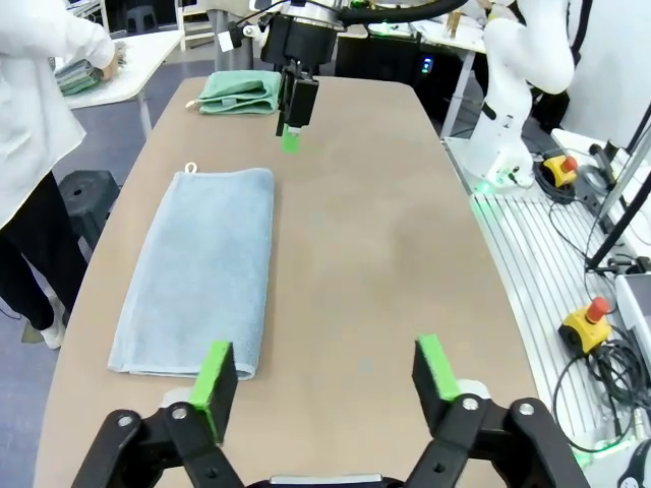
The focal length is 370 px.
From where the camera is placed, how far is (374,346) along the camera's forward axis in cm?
42.2

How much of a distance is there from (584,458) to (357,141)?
2.357ft

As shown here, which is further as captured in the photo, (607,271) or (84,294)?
(607,271)

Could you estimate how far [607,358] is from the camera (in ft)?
1.721

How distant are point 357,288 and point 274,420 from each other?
199 millimetres

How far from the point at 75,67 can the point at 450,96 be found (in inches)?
89.63

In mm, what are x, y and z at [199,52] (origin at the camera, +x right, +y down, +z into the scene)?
(-1225, -1977, 3156)

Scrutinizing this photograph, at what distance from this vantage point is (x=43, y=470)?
272 mm

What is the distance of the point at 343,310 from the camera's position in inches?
17.74

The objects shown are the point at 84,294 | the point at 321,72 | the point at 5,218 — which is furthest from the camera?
the point at 321,72

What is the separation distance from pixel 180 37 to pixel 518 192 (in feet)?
4.083

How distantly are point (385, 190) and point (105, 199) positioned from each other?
1147mm

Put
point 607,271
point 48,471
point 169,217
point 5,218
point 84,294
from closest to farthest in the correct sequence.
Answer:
1. point 48,471
2. point 84,294
3. point 169,217
4. point 5,218
5. point 607,271

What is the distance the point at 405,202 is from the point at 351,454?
0.396 m

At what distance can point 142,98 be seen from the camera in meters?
1.065

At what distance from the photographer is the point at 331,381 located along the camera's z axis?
0.389m

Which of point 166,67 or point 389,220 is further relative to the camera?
point 166,67

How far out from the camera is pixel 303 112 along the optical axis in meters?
0.426

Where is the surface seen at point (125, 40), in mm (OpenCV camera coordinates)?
(-780, -835, 1139)

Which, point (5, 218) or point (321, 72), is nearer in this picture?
point (5, 218)

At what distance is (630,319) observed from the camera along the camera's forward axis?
0.586 m

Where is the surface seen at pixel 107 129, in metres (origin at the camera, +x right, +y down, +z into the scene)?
(-1.549, -0.875, 2.235)

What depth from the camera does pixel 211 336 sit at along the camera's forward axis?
1.343ft
